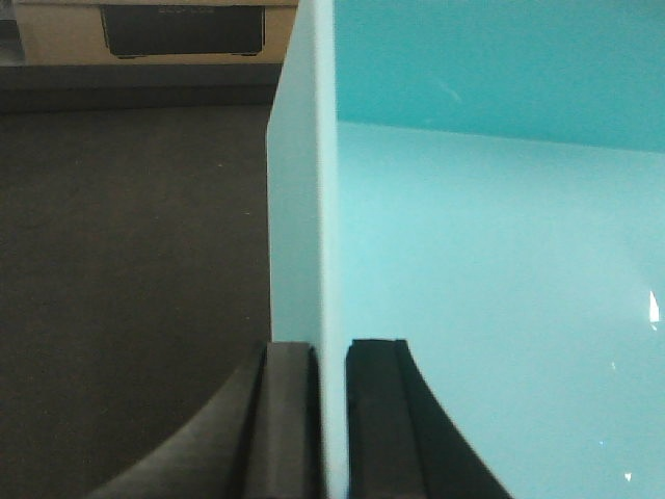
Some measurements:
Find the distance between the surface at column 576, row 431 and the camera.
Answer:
about 220 millimetres
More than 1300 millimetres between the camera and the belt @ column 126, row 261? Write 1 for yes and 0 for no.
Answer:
0
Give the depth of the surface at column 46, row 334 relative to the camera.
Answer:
about 547 millimetres
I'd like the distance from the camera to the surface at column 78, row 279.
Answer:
about 608 millimetres
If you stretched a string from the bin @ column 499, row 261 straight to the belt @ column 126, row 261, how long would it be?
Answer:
about 516 millimetres
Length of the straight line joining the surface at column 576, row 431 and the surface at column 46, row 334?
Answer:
about 516 millimetres
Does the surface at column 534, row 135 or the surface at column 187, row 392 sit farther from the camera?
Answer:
the surface at column 187, row 392
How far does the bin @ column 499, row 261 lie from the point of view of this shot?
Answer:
about 236 millimetres
